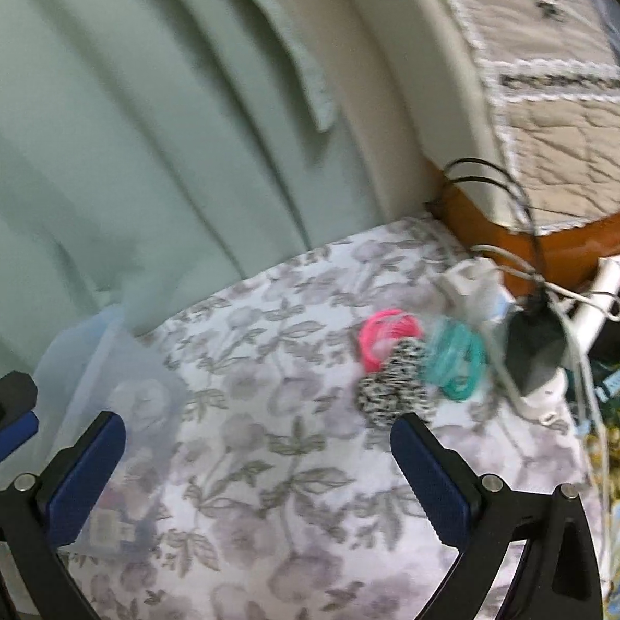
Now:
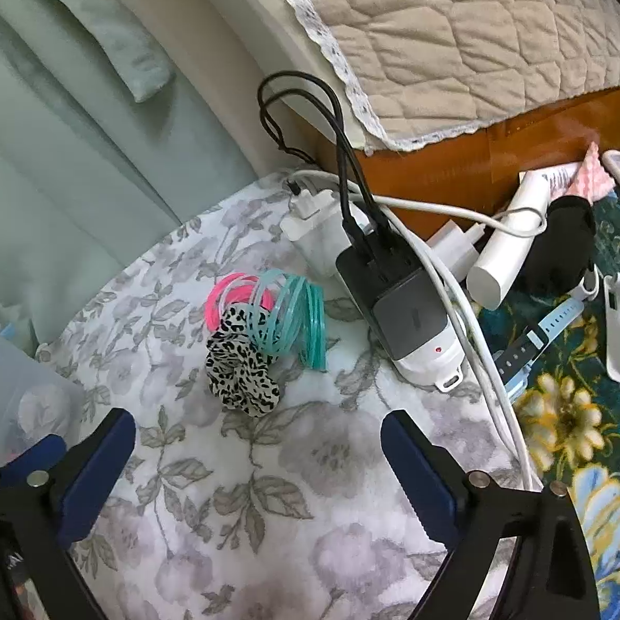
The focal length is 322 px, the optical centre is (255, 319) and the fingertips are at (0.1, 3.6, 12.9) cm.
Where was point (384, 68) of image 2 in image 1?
[538, 169]
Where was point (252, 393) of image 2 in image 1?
[416, 412]
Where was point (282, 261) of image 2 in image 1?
[419, 304]
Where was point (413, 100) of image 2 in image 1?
[549, 198]
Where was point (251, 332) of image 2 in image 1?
[419, 363]
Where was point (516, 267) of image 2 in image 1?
[594, 337]
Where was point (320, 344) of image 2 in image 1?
[475, 382]
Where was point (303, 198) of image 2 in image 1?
[477, 263]
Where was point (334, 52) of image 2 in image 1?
[512, 150]
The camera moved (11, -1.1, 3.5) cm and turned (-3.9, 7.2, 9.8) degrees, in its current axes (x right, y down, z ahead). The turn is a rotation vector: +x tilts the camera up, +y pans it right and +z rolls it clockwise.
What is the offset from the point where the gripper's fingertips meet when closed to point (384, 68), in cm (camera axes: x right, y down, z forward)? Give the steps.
In image 1: (538, 169)
Lens distortion: too large to triangulate
Depth by eye: about 15.6 cm
Right of the camera: about 8.8 cm
Down from the camera: about -17.2 cm
From the fingertips = (right, down, depth) - fingertips = (8.8, -17.2, 15.6) - (0.1, 3.6, 12.9) = (8.7, -20.8, 2.7) cm
Between the fingers? no
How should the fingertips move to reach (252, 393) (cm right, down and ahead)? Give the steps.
In image 1: (416, 412)
Lens distortion: too large to triangulate
Depth by eye: about 20.8 cm
Right of the camera = (x - centre x) * depth / focal length = (252 - 255) * 20.8 / 322 = -0.2 cm
Down from the camera = (y - centre y) * depth / focal length = (393 - 319) * 20.8 / 322 = 4.8 cm
From the fingertips = (right, down, depth) - fingertips = (-0.2, 4.8, 20.8) - (0.1, 3.6, 12.9) = (-0.3, 1.2, 7.9) cm
Between the fingers? no
